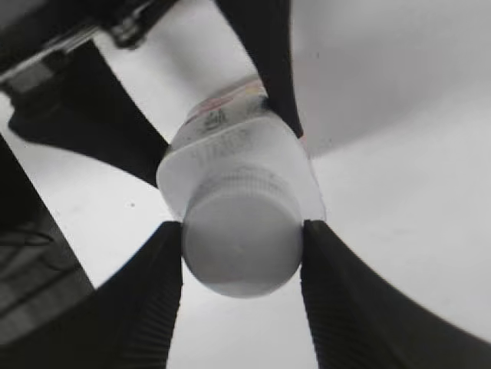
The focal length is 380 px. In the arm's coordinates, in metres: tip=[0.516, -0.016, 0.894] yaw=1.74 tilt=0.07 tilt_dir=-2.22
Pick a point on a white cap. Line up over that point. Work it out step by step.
White cap: pixel (242, 232)
Going straight down, the gripper lands at: (243, 249)
Gap right in the picture ≈ 0.000 m
Gap up in the picture ≈ 0.012 m
Picture right, in the arm's axes = (cos(yaw), sin(yaw)) = (cos(1.74), sin(1.74)) = (-0.168, 0.986)
Picture up, in the arm's axes = (-sin(yaw), cos(yaw)) = (-0.986, -0.168)
Move = gap right × picture right + gap up × picture up = 0.000 × (-0.168, 0.986) + 0.012 × (-0.986, -0.168) = (-0.012, -0.002) m
Goal = tip + move = (0.516, -0.016) + (-0.012, -0.002) = (0.504, -0.018) m
Length of the move = √((-0.012)² + (-0.002)²) = 0.012 m
Lined up already (within 0.02 m)? 0.012 < 0.02, so yes
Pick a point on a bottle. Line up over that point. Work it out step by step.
Bottle: pixel (235, 180)
Going straight down, the gripper lands at: (243, 249)
Gap right in the picture ≈ -0.003 m
Gap up in the picture ≈ 0.024 m
Picture right, in the arm's axes = (cos(yaw), sin(yaw)) = (cos(1.74), sin(1.74)) = (-0.168, 0.986)
Picture up, in the arm's axes = (-sin(yaw), cos(yaw)) = (-0.986, -0.168)
Move = gap right × picture right + gap up × picture up = -0.003 × (-0.168, 0.986) + 0.024 × (-0.986, -0.168) = (-0.023, -0.007) m
Goal = tip + move = (0.516, -0.016) + (-0.023, -0.007) = (0.493, -0.023) m
Length of the move = √((-0.023)² + (-0.007)²) = 0.024 m
Lined up already (within 0.02 m)? 0.024 ≥ 0.02, so no
